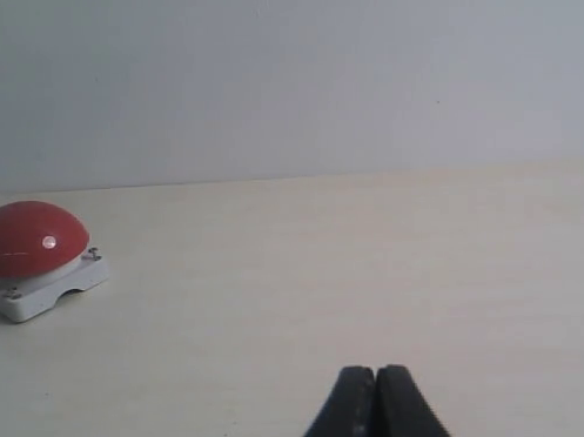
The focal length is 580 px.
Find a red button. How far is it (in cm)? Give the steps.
Position in the image: (39, 240)
Opposite edges: (52, 203), (52, 307)
Size in pixels = 307 - 203 = 104 px
Physical size ≈ 8.8 cm
Depth = focal length × physical size / size in pixels = 580 × 8.8 / 104 = 49.1 cm
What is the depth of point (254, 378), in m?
0.40
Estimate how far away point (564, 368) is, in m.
0.40
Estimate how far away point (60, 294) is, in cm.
48.3
